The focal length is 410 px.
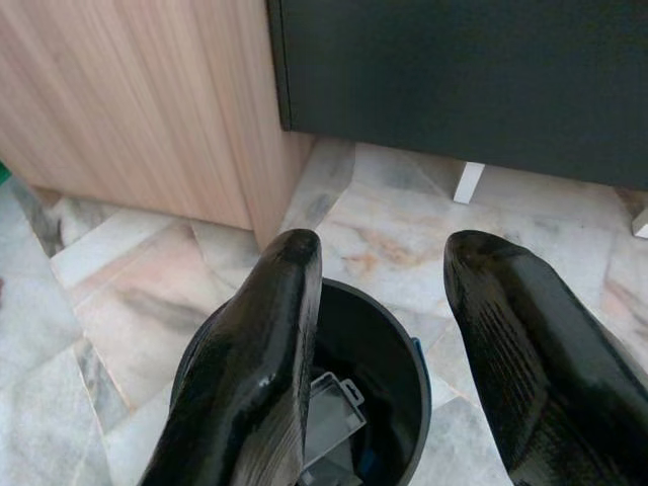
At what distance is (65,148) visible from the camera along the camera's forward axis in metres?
0.735

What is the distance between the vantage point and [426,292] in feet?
2.630

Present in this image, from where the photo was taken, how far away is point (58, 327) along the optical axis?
0.781m

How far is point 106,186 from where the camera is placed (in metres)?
0.809

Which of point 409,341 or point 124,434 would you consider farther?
point 124,434

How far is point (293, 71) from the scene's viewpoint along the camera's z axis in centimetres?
65.5

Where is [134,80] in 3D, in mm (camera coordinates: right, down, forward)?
(-254, -212, 557)

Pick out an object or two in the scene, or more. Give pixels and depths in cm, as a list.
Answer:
- bin [420,375]: 43.8 cm
- container [330,415]: 65.0 cm

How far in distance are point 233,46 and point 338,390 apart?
534 mm

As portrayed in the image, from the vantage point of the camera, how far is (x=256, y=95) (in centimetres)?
62.0

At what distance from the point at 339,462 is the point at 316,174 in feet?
1.987

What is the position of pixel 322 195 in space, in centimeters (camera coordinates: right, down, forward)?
(0.2, -9.3, 93.7)

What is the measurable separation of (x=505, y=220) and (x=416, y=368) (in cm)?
56.1

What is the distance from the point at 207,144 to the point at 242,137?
2.28 inches

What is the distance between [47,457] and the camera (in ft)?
2.164

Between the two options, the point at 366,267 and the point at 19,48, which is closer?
the point at 19,48

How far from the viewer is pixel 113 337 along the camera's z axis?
76.6 cm

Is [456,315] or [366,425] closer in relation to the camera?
[456,315]
